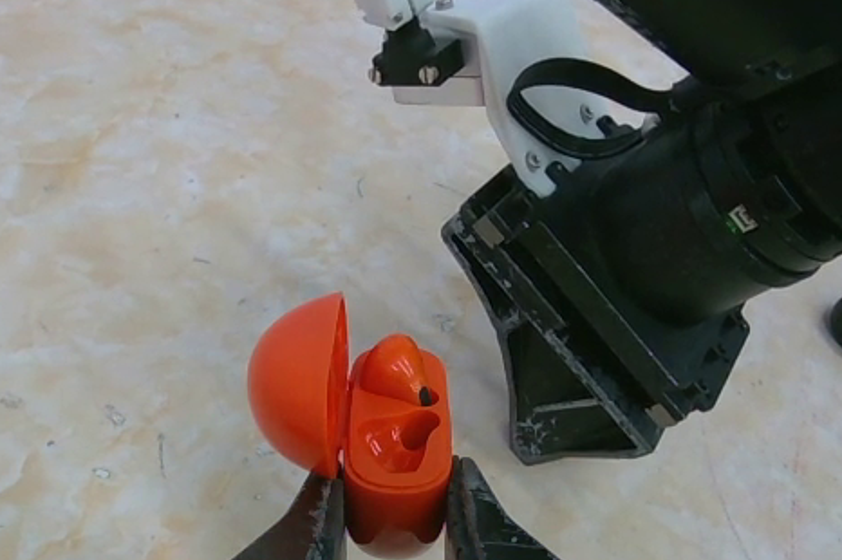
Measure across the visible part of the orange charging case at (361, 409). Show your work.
Actual size: about 4.6 cm
Edges: (281, 316), (443, 504)
Size in pixels = sqrt((443 - 281)^2 + (504 - 316)^2) = 248 px
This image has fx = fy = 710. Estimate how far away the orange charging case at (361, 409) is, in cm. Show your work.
Depth = focal length * actual size / size in pixels = 710 * 4.6 / 248 = 13.2 cm
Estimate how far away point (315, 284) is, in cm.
33.6
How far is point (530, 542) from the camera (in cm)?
10.9
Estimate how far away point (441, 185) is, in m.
0.401
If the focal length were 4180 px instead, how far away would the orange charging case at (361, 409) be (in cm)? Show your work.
Depth = focal length * actual size / size in pixels = 4180 * 4.6 / 248 = 77.5 cm
